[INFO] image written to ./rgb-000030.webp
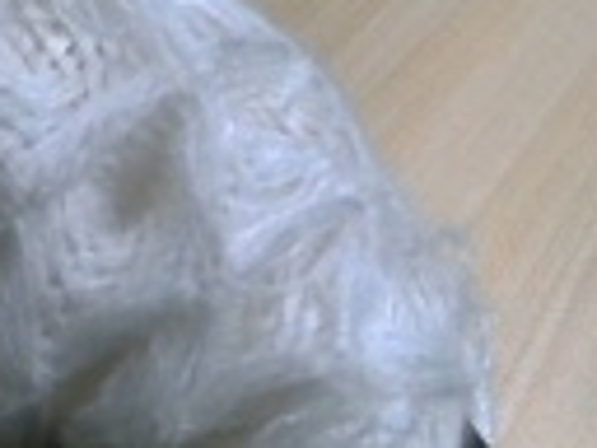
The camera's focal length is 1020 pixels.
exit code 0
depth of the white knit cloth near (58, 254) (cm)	6.6
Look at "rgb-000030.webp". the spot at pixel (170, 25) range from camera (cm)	7.1
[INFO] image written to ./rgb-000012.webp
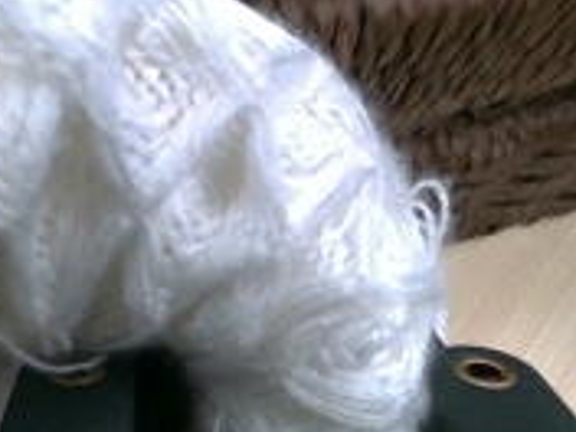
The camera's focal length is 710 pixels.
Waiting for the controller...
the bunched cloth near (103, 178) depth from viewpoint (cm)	6.0
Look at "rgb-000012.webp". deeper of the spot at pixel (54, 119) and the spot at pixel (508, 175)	spot at pixel (508, 175)
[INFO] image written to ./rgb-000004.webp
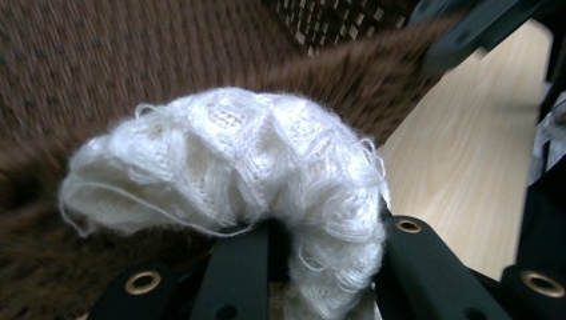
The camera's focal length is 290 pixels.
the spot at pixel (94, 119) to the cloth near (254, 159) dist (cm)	18.2
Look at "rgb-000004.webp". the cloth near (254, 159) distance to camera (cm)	6.0
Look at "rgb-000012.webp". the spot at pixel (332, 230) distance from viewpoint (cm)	6.5
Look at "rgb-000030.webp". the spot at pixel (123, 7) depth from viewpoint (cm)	6.9
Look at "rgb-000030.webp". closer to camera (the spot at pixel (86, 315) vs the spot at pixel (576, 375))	spot at pixel (86, 315)
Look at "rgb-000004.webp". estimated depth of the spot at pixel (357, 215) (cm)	6.2
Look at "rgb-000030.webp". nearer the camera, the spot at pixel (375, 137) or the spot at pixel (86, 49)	spot at pixel (86, 49)
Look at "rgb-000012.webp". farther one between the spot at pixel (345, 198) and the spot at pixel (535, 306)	spot at pixel (535, 306)
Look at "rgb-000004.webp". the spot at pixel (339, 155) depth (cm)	6.2
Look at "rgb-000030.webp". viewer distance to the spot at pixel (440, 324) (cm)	7.4
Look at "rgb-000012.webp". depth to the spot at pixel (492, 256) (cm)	22.3
